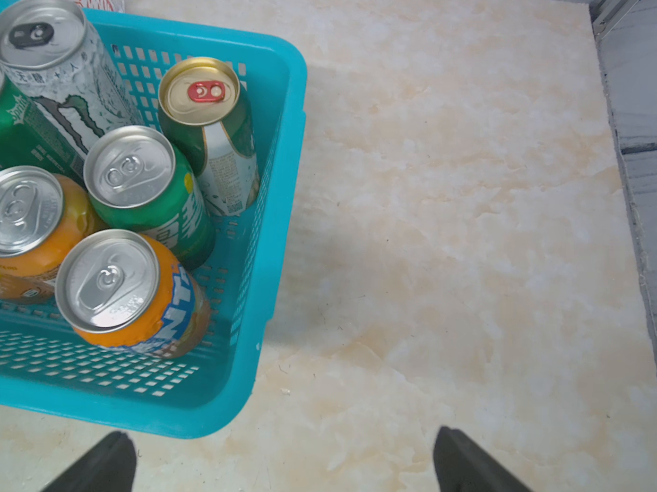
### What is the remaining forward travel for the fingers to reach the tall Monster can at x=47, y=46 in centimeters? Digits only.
14.1

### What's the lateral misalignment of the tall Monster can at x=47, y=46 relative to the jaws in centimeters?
left: 13.4

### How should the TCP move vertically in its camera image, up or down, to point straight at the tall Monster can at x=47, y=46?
up

